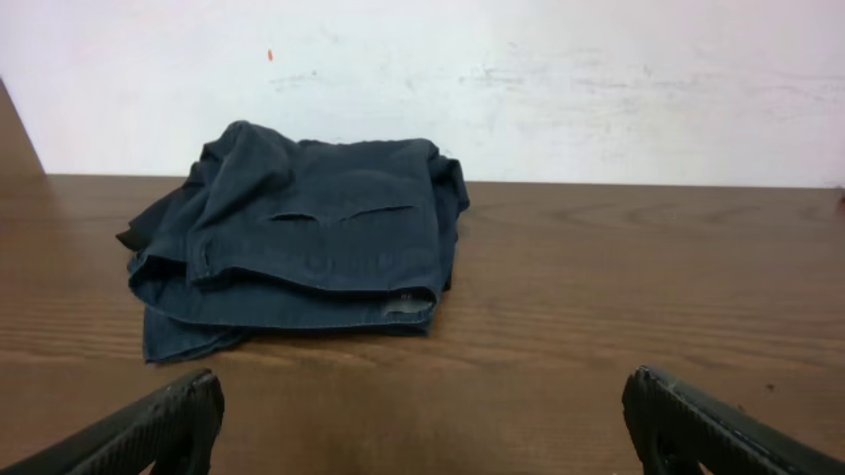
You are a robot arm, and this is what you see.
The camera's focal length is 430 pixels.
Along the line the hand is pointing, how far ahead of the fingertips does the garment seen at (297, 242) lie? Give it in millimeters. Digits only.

203

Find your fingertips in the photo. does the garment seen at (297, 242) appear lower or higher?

higher

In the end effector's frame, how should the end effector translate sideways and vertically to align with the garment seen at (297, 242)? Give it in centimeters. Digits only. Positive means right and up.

-9.1, -6.5

